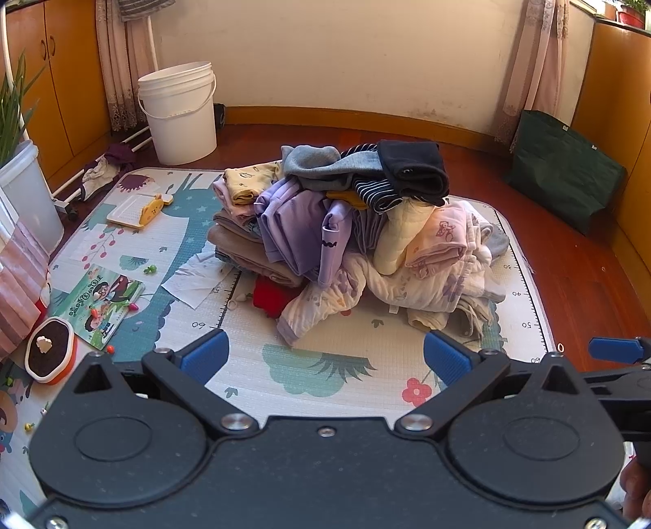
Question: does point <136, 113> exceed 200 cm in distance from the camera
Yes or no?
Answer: No

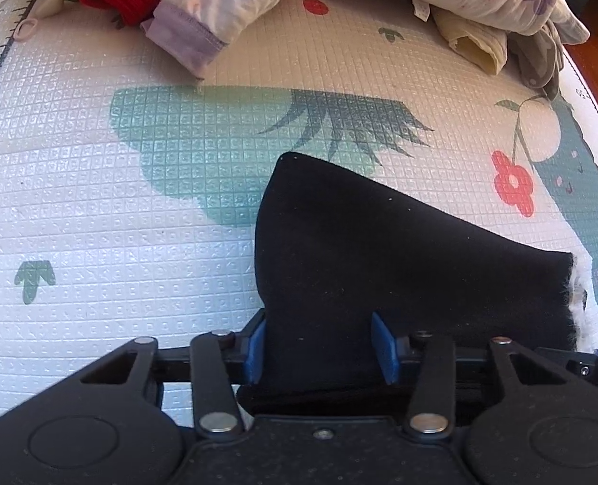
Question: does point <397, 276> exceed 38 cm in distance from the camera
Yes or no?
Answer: No

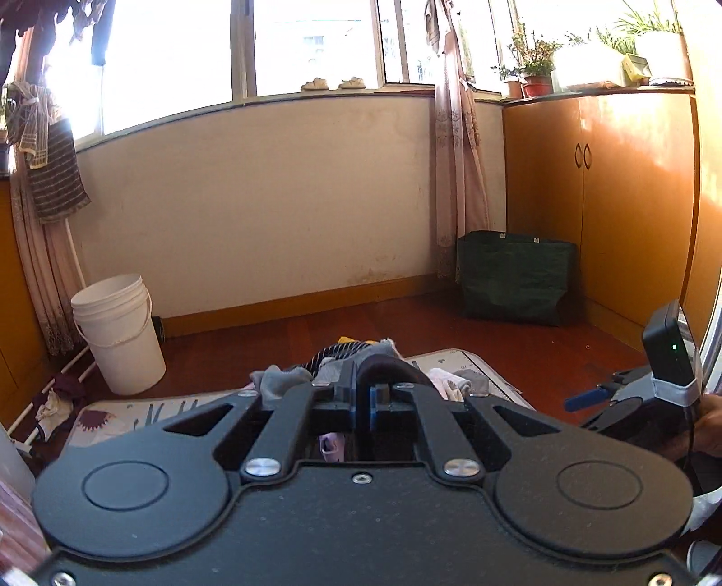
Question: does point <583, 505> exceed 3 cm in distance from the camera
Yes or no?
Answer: Yes

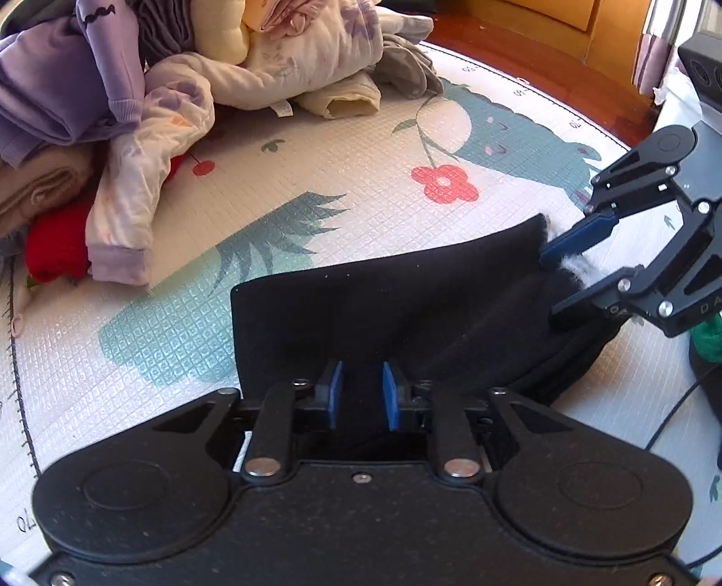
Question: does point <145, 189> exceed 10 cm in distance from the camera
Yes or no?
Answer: Yes

